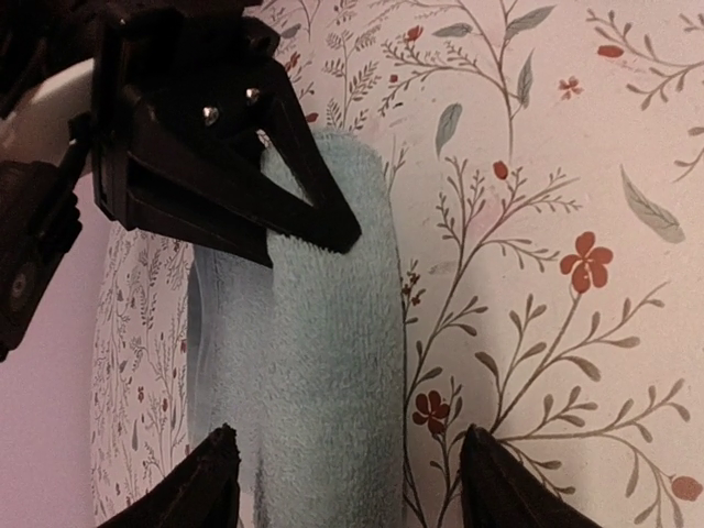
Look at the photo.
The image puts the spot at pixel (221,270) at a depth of eight inches.
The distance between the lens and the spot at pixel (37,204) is three inches.
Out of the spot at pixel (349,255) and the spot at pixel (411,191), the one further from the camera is the spot at pixel (411,191).
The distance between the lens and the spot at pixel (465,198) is five inches.
